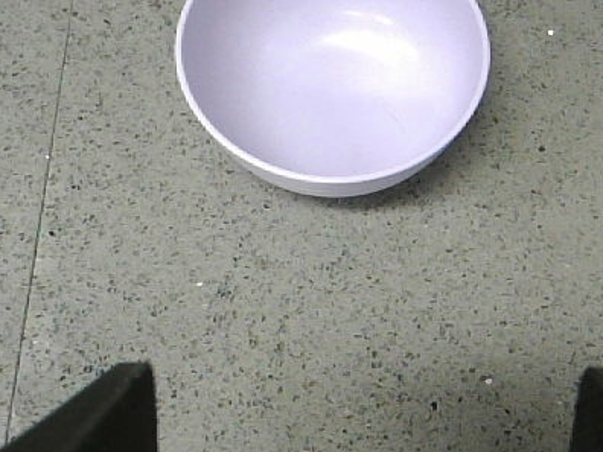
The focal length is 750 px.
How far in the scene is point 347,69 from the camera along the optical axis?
373mm

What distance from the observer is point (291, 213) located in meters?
0.354

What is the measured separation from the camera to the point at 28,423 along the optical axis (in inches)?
12.67

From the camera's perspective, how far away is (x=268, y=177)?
0.313 metres

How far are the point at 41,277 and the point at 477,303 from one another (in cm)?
19.3

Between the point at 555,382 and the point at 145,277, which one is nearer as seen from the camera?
the point at 555,382

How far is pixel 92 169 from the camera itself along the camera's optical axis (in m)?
0.368

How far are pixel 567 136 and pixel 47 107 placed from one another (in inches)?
10.02

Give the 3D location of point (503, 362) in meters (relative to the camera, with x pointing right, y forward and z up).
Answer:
(0.088, 0.323, -0.060)

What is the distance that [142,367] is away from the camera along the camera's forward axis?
0.382ft

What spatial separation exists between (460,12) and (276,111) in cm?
9.6

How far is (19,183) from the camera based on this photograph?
36.6 cm

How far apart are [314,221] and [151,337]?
8.8 cm

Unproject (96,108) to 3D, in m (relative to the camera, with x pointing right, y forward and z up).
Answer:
(-0.099, 0.381, 0.057)

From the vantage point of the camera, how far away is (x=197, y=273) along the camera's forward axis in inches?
13.56

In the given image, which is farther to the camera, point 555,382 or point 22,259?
point 22,259

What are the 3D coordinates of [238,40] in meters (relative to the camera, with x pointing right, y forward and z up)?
(-0.029, 0.359, 0.087)

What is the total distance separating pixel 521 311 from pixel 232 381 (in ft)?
0.429

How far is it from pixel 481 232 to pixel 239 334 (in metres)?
0.120

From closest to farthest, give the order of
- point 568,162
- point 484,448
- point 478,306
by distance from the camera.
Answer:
point 484,448 → point 478,306 → point 568,162

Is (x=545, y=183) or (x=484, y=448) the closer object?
(x=484, y=448)

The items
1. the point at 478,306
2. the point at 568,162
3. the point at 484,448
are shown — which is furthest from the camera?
the point at 568,162

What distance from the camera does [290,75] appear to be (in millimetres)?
371
